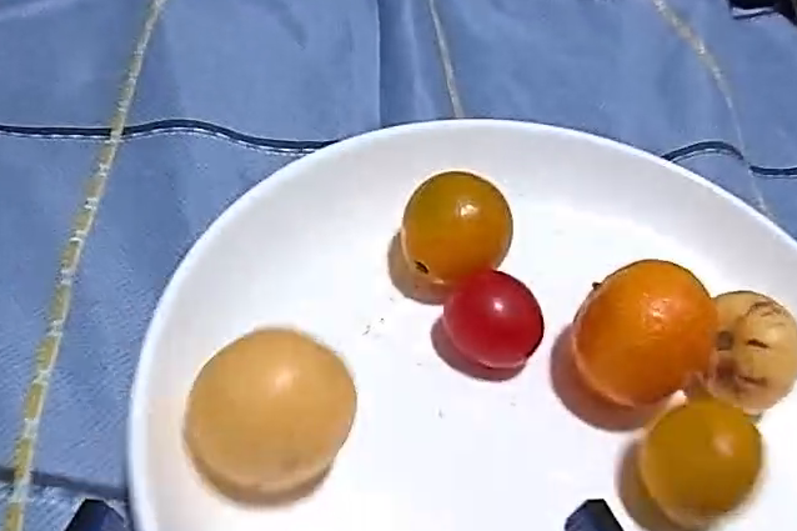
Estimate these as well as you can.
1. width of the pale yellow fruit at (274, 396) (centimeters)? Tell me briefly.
That'd be about 3.9 centimetres.
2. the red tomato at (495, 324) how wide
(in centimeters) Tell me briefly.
Somewhere near 3.0 centimetres.
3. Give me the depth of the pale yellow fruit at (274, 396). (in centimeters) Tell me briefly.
Looks like 18.0 centimetres.
